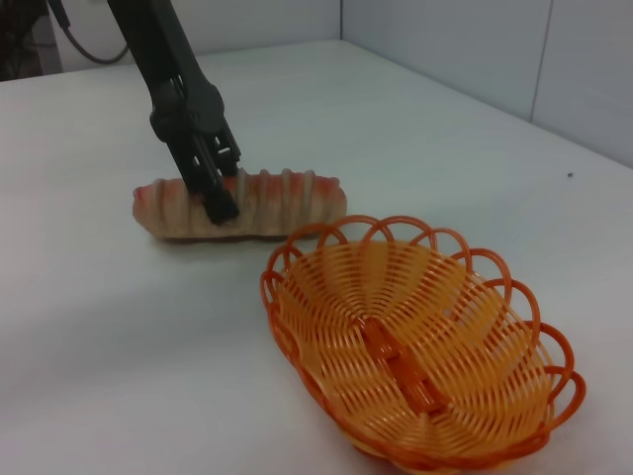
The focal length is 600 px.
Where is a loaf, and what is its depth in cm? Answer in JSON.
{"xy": [288, 198], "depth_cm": 40.2}
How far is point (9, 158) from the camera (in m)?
0.55
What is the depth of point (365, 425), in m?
0.27
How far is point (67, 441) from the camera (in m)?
0.27
